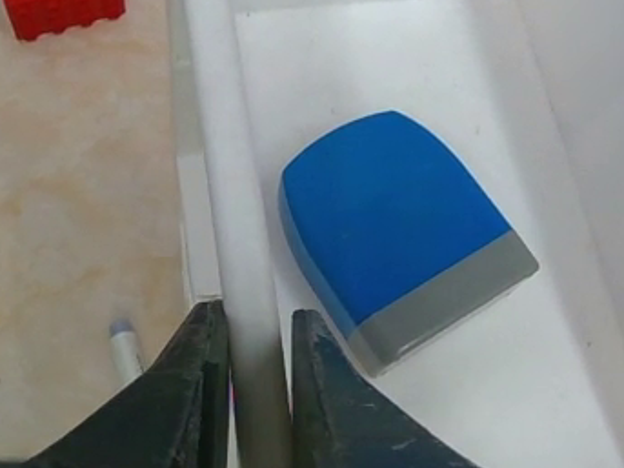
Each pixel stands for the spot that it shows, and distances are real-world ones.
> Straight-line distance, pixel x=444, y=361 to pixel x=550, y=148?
A string stretched from pixel x=444, y=361 to pixel x=550, y=148 would measure 7 centimeters.
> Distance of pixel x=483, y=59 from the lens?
The camera is separated from pixel x=483, y=59 by 22 centimeters.
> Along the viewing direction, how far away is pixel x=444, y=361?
The depth of pixel x=444, y=361 is 19 centimeters.
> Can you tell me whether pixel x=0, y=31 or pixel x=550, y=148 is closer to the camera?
Measured from the camera, the closer of pixel x=0, y=31 and pixel x=550, y=148 is pixel x=550, y=148.
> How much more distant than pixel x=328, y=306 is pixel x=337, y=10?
Pixel x=337, y=10 is more remote from the camera than pixel x=328, y=306 by 4 centimeters.
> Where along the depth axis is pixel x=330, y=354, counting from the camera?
The estimated depth of pixel x=330, y=354 from the camera is 12 centimeters.
